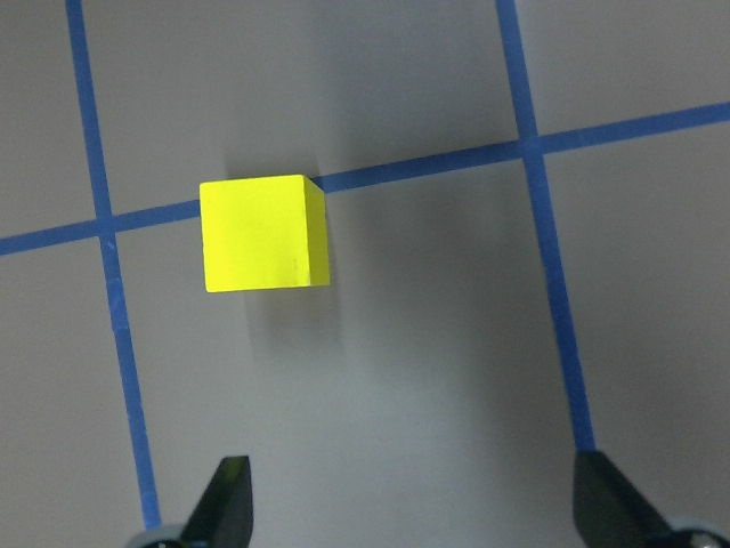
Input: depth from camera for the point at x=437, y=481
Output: ~0.278 m
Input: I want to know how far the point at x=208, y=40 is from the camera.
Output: ~0.297 m
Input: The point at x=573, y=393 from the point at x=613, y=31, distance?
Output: ~0.188 m
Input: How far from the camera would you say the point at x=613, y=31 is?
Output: ~0.274 m
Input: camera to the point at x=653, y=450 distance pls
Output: ~0.267 m
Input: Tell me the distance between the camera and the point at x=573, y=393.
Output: ~0.272 m
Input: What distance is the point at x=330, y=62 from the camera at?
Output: ~0.290 m
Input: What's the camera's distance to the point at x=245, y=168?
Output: ~0.294 m
